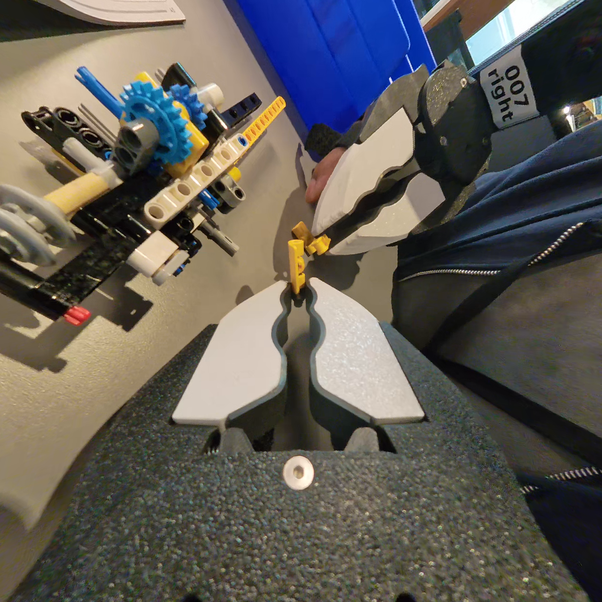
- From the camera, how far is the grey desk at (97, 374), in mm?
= 94
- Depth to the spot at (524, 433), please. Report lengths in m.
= 0.200
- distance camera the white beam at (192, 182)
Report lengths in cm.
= 9.9
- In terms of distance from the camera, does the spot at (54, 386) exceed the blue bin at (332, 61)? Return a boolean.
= False
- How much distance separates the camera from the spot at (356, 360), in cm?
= 7.9
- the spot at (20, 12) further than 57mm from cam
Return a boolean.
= True
